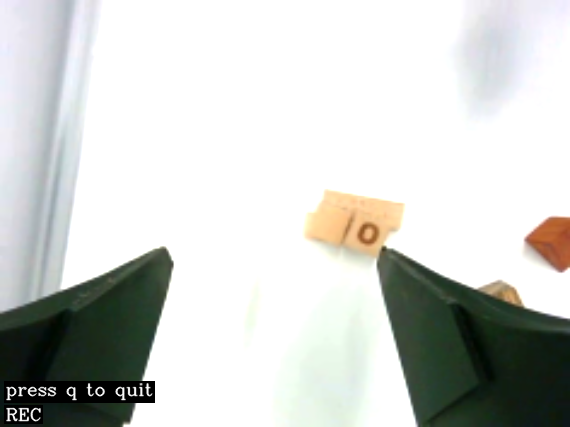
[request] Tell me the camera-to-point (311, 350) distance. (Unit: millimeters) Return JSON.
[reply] {"estimate_mm": 345}
